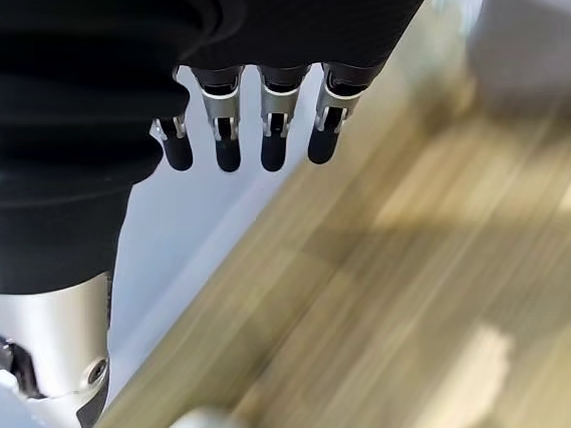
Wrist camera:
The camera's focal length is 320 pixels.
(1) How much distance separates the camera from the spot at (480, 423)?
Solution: approx. 18.3 cm
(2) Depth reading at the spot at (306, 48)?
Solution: approx. 7.5 cm
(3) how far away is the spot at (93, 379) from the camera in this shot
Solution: approx. 7.9 cm
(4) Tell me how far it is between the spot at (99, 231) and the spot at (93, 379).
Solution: approx. 4.6 cm
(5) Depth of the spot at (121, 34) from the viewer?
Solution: approx. 4.5 cm
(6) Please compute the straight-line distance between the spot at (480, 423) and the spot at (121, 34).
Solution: approx. 23.7 cm
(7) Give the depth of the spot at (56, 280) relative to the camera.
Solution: approx. 6.0 cm
